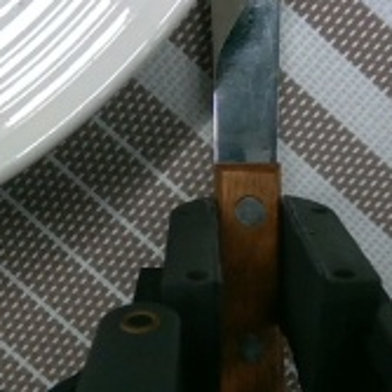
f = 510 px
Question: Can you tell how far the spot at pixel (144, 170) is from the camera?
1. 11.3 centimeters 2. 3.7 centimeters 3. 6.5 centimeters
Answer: 1.

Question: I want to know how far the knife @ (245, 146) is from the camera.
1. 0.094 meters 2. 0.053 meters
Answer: 1.

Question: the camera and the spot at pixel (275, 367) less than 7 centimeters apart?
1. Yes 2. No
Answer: 2.

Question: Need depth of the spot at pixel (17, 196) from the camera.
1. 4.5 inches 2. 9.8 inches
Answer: 1.

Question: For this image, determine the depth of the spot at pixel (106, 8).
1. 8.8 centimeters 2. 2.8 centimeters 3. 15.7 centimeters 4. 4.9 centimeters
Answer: 1.

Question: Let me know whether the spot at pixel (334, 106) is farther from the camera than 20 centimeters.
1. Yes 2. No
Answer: 2.

